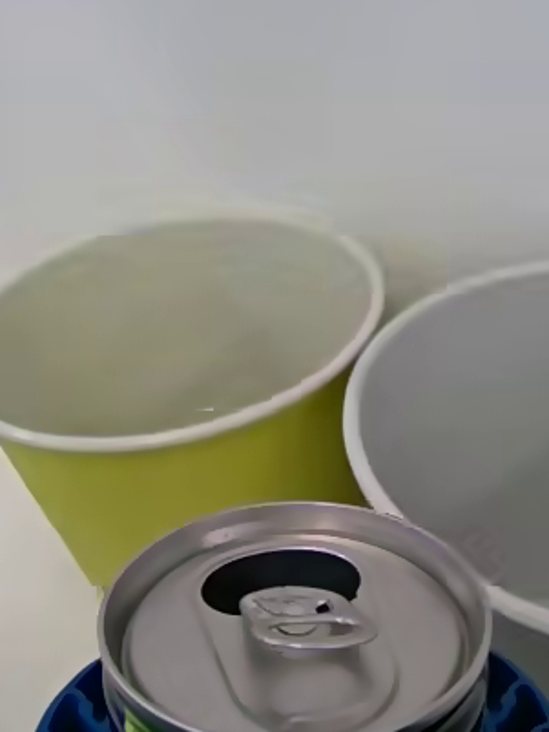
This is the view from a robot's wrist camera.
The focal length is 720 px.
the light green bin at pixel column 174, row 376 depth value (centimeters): 46
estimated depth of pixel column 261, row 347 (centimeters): 45
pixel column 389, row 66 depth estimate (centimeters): 33
